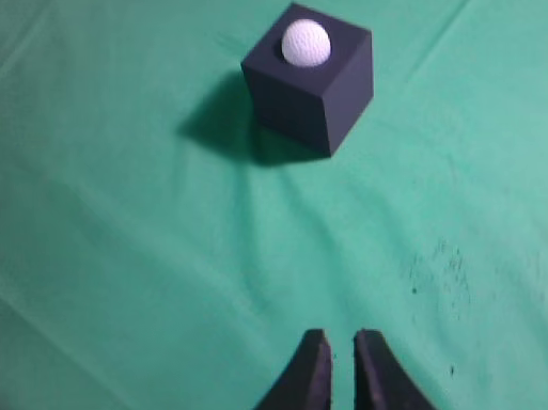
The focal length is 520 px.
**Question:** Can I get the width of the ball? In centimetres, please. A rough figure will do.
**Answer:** 4cm

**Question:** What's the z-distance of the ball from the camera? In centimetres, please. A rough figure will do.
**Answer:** Maybe 42cm.

